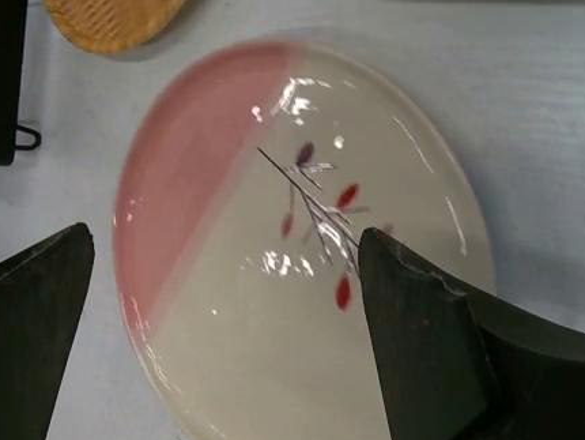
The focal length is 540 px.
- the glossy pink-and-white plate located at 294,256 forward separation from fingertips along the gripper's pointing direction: 44 mm
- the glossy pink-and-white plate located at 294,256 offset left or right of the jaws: 28 mm right
